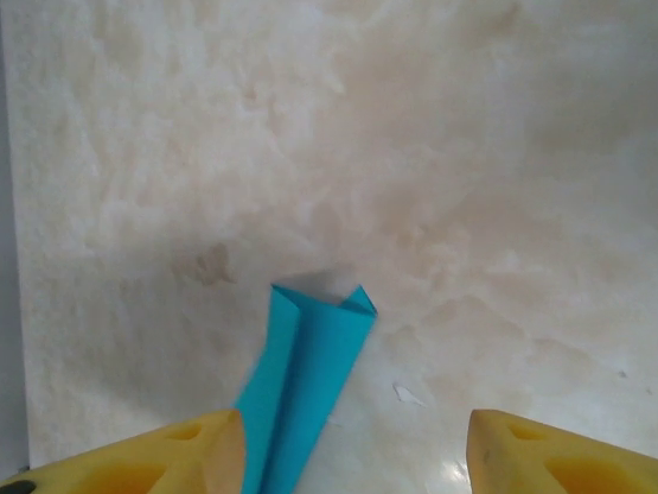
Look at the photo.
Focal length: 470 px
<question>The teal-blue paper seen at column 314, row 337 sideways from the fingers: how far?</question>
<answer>2.0 cm left</answer>
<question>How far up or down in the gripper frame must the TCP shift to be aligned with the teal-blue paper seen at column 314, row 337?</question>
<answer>6.9 cm down</answer>
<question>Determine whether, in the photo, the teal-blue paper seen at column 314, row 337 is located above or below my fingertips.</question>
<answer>Above</answer>
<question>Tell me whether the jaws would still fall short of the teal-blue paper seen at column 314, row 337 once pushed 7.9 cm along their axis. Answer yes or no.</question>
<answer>Yes</answer>
